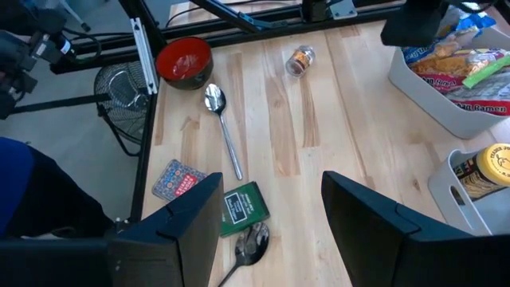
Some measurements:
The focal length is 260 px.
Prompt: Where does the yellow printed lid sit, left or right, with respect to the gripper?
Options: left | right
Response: right

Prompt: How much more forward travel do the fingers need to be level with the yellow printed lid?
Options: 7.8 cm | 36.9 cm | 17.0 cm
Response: 17.0 cm

